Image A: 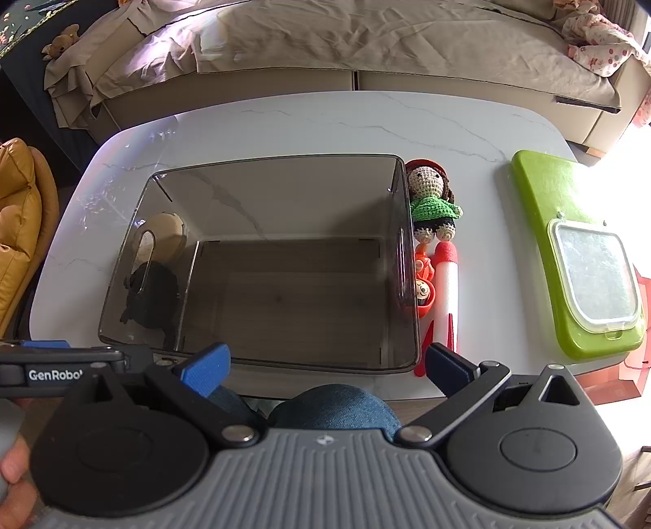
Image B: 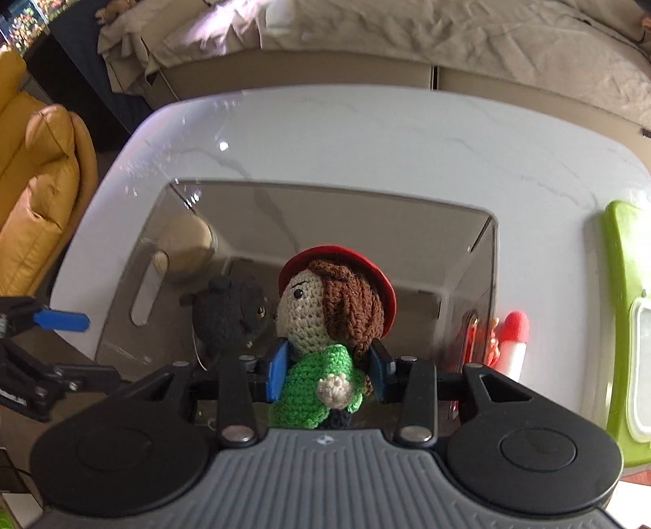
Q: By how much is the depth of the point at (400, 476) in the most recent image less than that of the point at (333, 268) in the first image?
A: 36.2 centimetres
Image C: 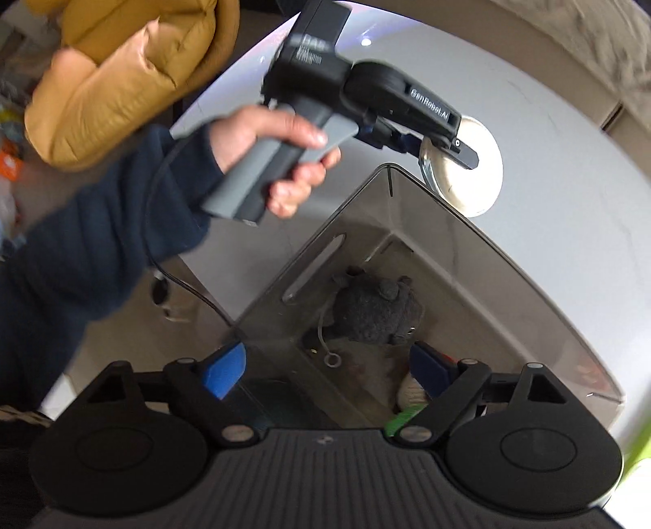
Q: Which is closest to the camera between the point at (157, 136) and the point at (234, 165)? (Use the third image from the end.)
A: the point at (234, 165)
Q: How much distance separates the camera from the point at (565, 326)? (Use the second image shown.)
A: 27.3 centimetres
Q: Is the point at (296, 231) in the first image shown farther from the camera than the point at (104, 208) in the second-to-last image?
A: no
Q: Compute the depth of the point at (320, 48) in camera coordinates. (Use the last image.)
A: 16.1 centimetres
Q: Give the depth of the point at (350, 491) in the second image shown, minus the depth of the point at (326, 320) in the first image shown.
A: -33.6 centimetres
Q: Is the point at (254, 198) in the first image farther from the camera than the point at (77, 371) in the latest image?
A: no
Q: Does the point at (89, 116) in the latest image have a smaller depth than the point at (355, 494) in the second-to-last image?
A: no
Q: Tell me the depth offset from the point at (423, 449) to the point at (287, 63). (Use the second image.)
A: 77.8 centimetres
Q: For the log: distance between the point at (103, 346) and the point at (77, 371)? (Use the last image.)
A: 29.8 centimetres
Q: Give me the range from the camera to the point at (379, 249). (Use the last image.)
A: 34.5 centimetres
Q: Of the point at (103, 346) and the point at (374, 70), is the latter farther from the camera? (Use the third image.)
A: no
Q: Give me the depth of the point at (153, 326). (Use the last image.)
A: 94.4 centimetres
